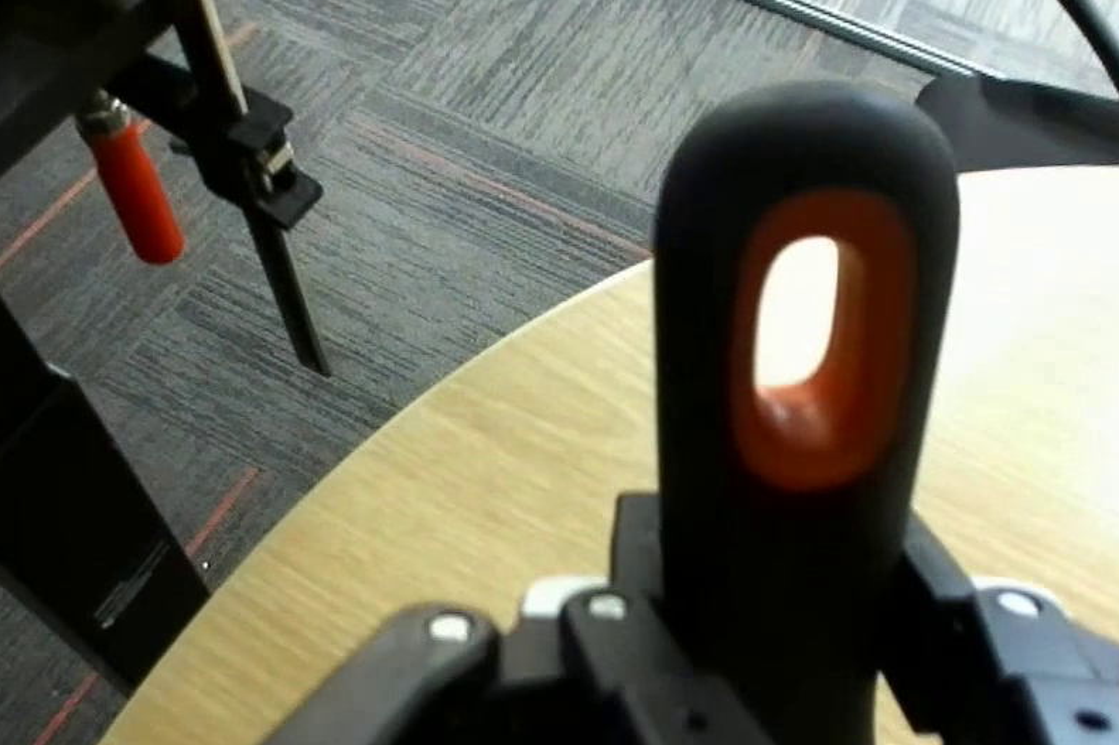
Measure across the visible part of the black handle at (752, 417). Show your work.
True span: about 3.2 cm
Edges: (656, 403), (921, 444)
Apparent span = sqrt((921 - 656)^2 + (444 - 403)^2) = 268 px
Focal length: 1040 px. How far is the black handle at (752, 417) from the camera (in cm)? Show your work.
Depth = focal length * true span / apparent span = 1040 * 3.2 / 268 = 12.4 cm
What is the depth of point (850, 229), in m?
0.10
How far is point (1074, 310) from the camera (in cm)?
43.7
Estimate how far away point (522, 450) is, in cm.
38.8
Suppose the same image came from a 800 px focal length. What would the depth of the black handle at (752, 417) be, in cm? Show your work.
Depth = focal length * true span / apparent span = 800 * 3.2 / 268 = 9.6 cm
